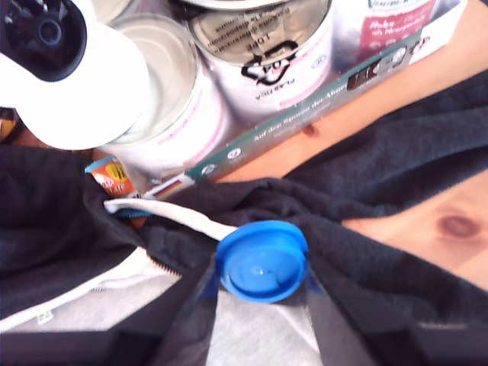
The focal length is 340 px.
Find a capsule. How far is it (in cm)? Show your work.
Position in the image: (261, 260)
Edges: (216, 261), (306, 261)
Size in pixels = 306 - 216 = 90 px
Real size ~ 3.0 cm
Depth = focal length * real size / size in pixels = 340 * 3.0 / 90 = 11.3 cm
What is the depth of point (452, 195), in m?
0.28
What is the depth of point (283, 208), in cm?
26.1
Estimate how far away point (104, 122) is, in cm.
21.1
